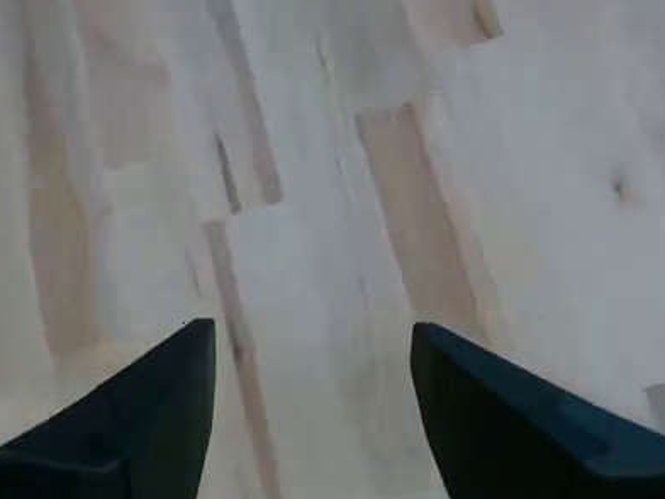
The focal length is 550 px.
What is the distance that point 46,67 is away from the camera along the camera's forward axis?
0.287m

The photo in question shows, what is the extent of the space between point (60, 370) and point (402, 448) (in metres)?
0.166

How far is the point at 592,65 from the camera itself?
0.290 m

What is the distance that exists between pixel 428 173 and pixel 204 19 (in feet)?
0.483

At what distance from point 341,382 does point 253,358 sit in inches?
1.67

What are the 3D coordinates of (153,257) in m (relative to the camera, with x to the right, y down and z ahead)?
(-0.089, 0.004, 0.266)

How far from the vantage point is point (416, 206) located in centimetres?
27.3

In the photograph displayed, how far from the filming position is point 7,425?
0.248 metres

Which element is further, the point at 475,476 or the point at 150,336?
the point at 150,336

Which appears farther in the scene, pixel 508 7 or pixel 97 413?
pixel 508 7

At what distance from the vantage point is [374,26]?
0.962 feet

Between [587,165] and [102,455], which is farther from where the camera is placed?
[587,165]

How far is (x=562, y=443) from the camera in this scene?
0.212 feet

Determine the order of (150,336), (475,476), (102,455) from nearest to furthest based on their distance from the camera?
(102,455) < (475,476) < (150,336)

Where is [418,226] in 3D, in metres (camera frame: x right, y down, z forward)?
(0.040, -0.011, 0.271)

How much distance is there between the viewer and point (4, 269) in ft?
0.864

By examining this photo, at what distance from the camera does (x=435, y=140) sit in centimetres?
28.0

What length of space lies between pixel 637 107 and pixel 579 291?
0.097m

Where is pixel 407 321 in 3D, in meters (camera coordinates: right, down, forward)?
(0.034, 0.034, 0.262)

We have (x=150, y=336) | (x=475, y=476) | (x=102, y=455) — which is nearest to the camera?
(x=102, y=455)

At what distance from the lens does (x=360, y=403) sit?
0.254 metres

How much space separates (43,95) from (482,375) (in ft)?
0.945

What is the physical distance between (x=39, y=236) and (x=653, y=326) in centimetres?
29.7
